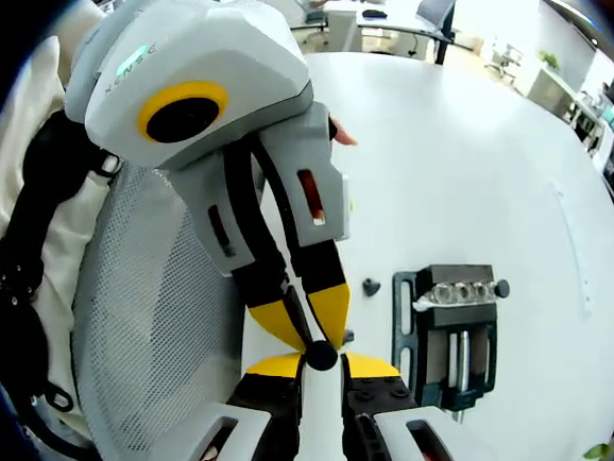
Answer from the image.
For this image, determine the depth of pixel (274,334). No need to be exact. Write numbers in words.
eleven centimetres
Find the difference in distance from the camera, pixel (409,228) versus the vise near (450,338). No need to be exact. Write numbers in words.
eight centimetres
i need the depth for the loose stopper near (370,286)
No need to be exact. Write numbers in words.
twenty-two centimetres
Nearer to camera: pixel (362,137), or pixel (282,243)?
pixel (282,243)
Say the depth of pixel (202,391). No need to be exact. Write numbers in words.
eighteen centimetres
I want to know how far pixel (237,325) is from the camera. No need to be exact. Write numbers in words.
twenty-five centimetres
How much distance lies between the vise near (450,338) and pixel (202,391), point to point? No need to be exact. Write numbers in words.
twenty-seven centimetres
